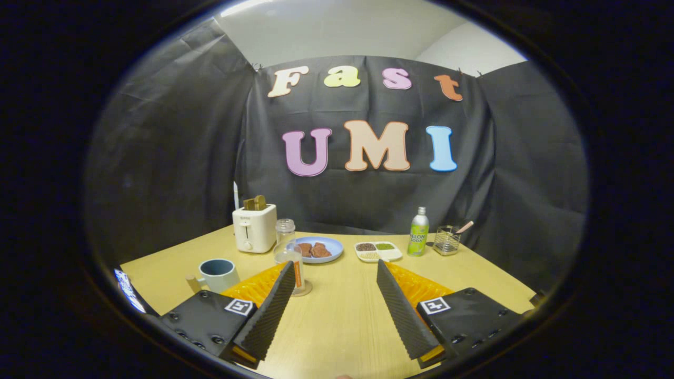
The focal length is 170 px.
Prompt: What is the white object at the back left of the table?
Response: A toaster with bread

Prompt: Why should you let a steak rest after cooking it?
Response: Resting helps the meat hold on to its juices when it is cut.

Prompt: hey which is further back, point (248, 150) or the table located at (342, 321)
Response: Point (248, 150)

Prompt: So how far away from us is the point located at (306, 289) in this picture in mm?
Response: 373 mm

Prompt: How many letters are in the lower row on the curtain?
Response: Three letters

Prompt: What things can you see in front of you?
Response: I can see a toaster, a mug, clear glass containers, a plate of food, a divided dish, a green bottle, a wire holder and colorful letters on a black curtain.

